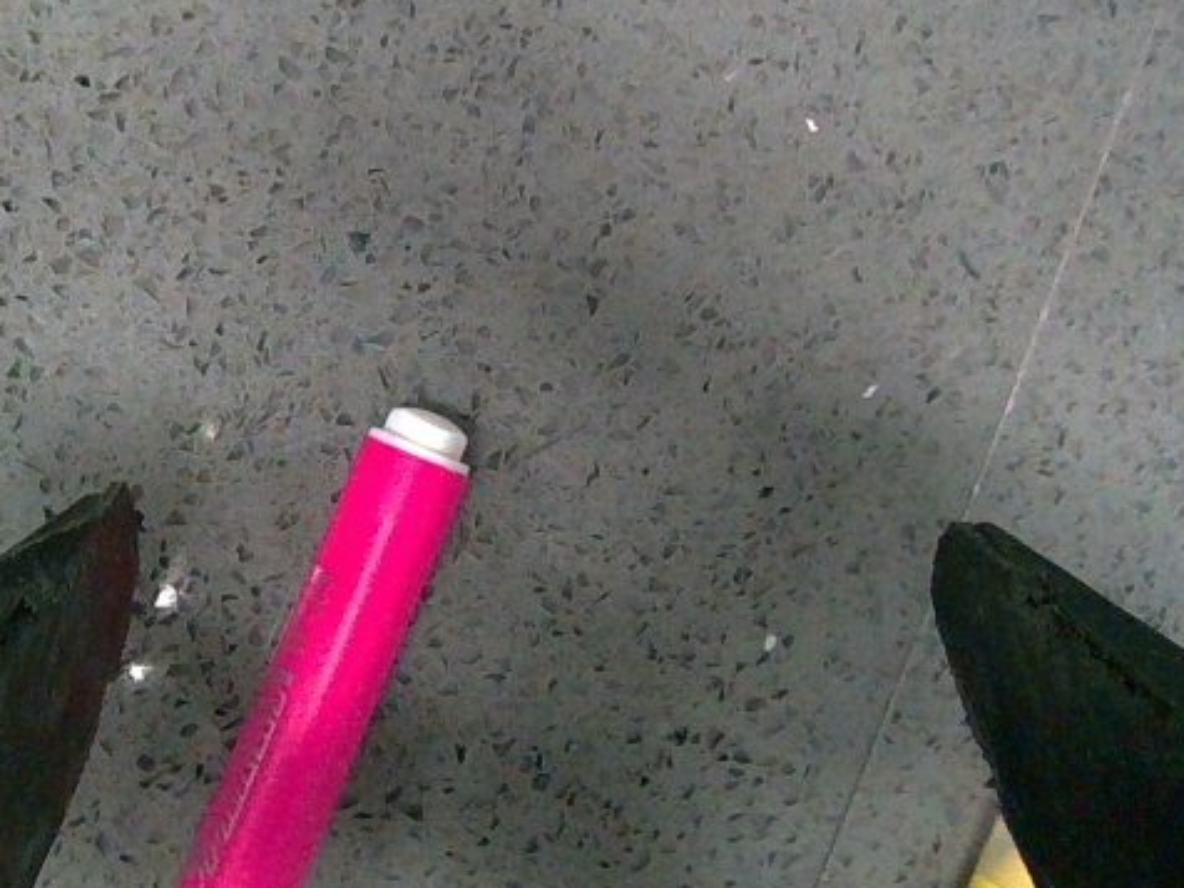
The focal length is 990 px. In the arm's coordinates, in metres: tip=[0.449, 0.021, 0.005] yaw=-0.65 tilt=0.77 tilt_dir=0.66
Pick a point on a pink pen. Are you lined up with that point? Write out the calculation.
Pink pen: pixel (272, 804)
Going straight down, the gripper lands at: (460, 537)
Offset right in the picture: about -0.022 m
Offset up in the picture: about -0.032 m
Picture right, in the arm's axes = (cos(yaw), sin(yaw)) = (cos(-0.65), sin(-0.65)) = (0.796, -0.605)
Picture up, in the arm's axes = (-sin(yaw), cos(yaw)) = (0.605, 0.796)
Move = offset right * picture right + offset up * picture up = -0.022 * (0.796, -0.605) + (-0.032) * (0.605, 0.796) = (-0.037, -0.012) m
Goal = tip + move = (0.449, 0.021) + (-0.037, -0.012) = (0.412, 0.009) m
Length of the move = sqrt((-0.037)^2 + (-0.012)^2) = 0.039 m
Lined up (within 0.02 m)? 0.039 >= 0.02, so no
